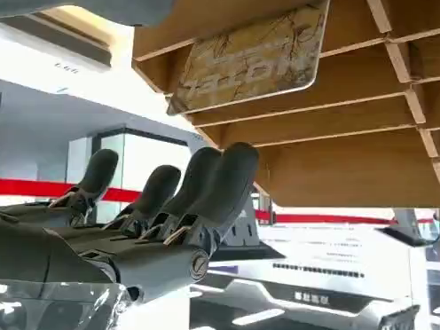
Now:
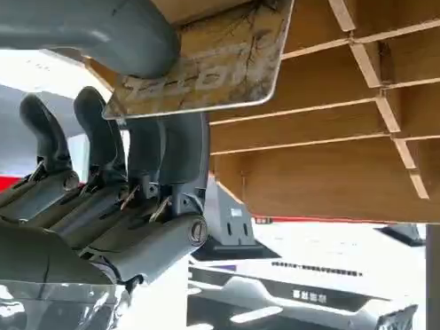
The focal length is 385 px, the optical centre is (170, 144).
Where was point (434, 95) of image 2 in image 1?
out of view
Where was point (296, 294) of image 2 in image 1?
[298, 295]
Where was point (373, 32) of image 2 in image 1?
[408, 33]
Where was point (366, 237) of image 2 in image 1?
[368, 238]
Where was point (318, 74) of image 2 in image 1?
[351, 71]
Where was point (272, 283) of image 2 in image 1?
[274, 285]
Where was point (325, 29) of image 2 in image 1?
[361, 31]
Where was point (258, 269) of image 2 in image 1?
[260, 271]
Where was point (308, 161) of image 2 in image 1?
[331, 155]
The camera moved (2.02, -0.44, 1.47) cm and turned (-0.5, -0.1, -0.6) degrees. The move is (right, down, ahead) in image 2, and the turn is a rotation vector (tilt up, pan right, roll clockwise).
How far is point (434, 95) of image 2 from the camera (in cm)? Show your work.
Same point in image 1: out of view, so can't triangulate
Depth ~ 13.7 cm
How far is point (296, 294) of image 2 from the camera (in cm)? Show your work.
Same point in image 1: (298, 295)
Lens distortion: small
With the camera's turn undone = (298, 295) rotated by (0.5, 0.1, 0.6) degrees = (297, 293)
Parallax in x = 297 - 296 = 1 px, too small to triangulate
Depth ~ 742.8 cm
